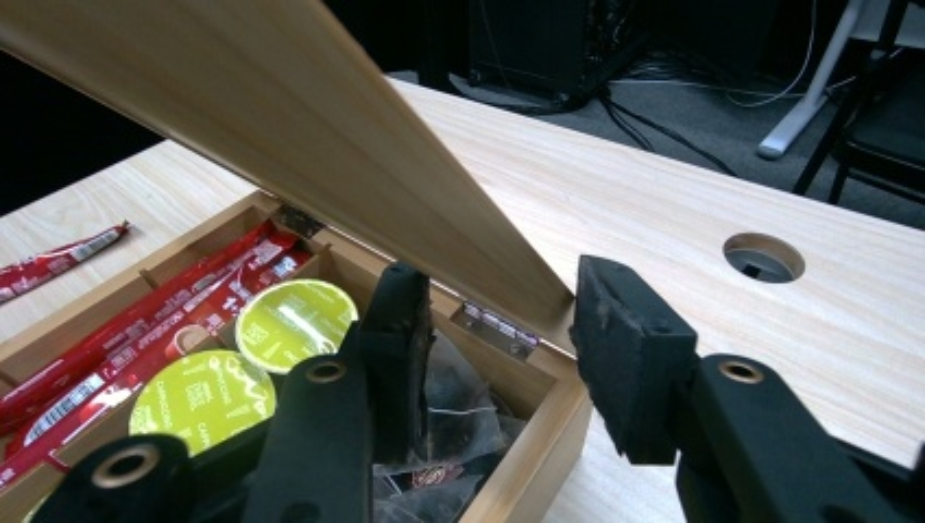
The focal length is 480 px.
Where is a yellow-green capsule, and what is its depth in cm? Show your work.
Position in the image: (295, 319)
Edges: (238, 348), (349, 298)
Size in pixels = √((349 − 238)² + (348 − 298)²) = 122 px
Real size ≈ 5.2 cm
Depth = focal length × real size / size in pixels = 480 × 5.2 / 122 = 20.5 cm
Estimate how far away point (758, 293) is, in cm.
30.3
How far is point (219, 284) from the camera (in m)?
0.228
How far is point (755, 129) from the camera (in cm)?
161.2
